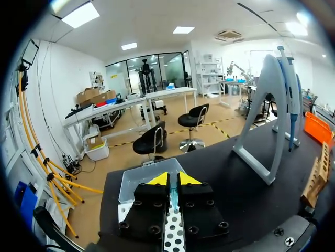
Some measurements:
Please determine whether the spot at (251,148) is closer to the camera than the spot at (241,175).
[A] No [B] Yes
A
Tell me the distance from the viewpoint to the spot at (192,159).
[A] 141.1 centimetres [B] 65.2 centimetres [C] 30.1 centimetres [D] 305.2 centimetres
C
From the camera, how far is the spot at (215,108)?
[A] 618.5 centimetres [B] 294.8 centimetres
B
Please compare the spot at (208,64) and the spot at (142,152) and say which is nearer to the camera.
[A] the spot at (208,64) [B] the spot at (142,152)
B
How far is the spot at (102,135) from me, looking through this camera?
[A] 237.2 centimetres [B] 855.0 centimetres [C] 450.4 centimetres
A
